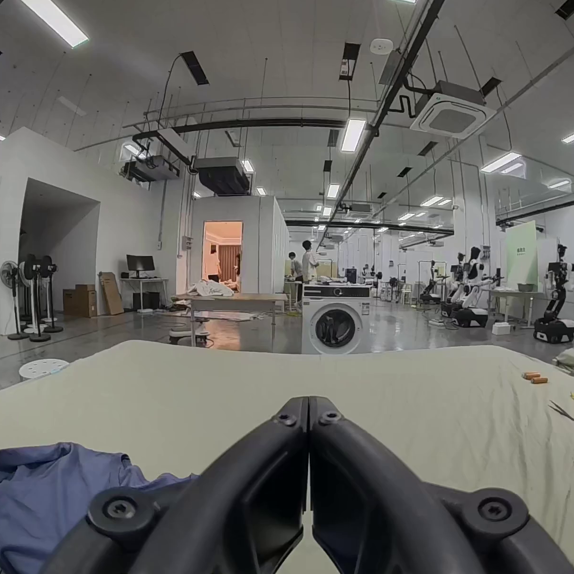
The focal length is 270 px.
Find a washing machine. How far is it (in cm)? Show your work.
Position in the image: (335, 310)
Endpoints: (302, 318), (364, 319)
Size in pixels = √((364 - 302)² + (319 - 318)²) = 62 px
True size ≈ 54.4 cm
Depth = focal length · true size / size in pixels = 270 · 54.4 / 62 = 236.9 cm
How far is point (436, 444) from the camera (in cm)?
48.6
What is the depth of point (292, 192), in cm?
874.2
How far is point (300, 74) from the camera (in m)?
4.793
